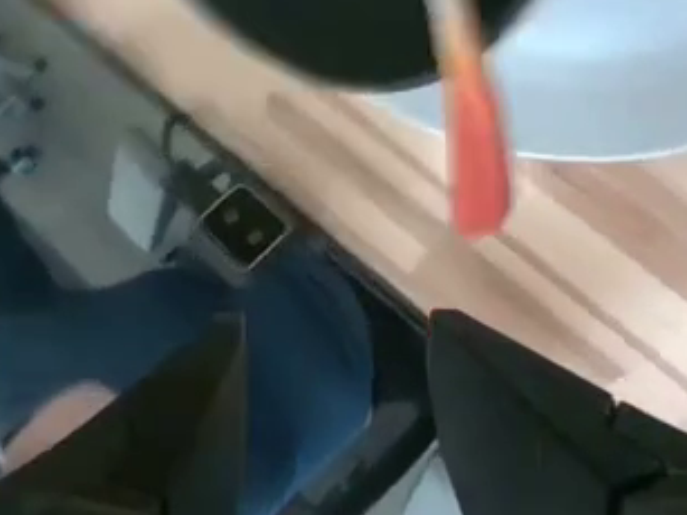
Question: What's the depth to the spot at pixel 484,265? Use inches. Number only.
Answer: 13.9

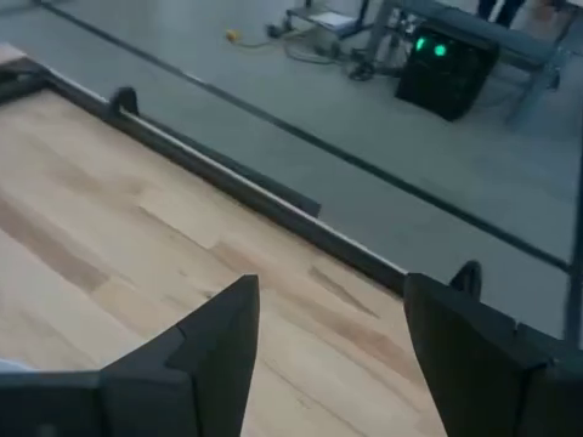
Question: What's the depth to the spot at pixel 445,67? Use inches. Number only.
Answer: 99.7

